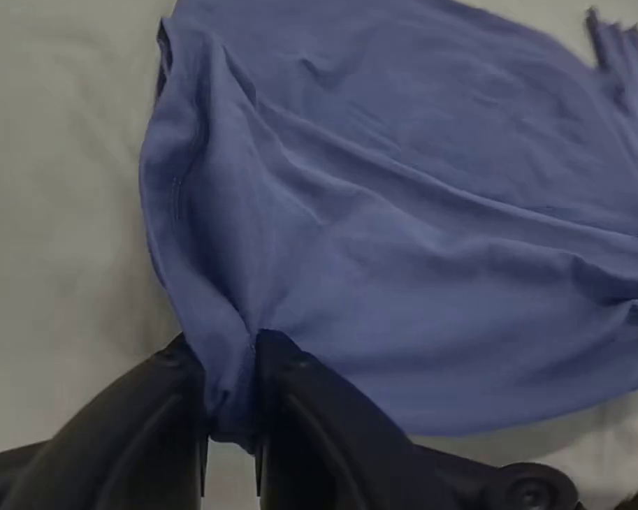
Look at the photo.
extra depth of point <504, 114> over point <412, 223> (mm) = 50
d(point <350, 325>, point <190, 86>) (mm) = 139
depth to point <430, 345> (mm) = 186
viewer distance to point <379, 47> (mm) = 224
point <378, 85> distance to camera (mm) = 217
real distance point <378, 85> to point <379, 47> (mm) = 31
